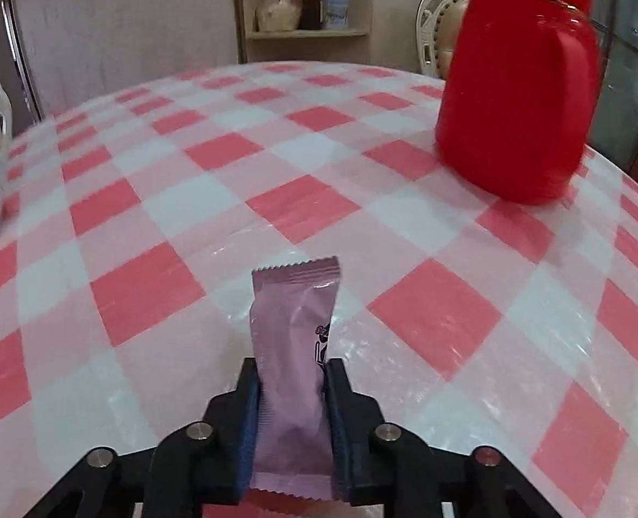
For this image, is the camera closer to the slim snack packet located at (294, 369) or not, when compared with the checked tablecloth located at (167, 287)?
yep
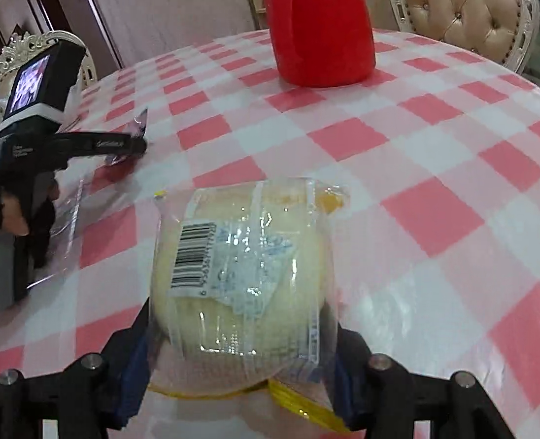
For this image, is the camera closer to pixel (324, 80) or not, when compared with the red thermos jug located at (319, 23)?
nope
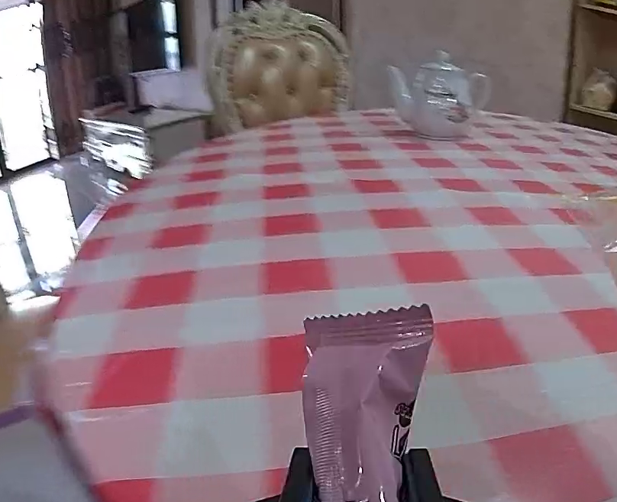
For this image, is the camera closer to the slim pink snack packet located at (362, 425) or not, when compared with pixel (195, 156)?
yep
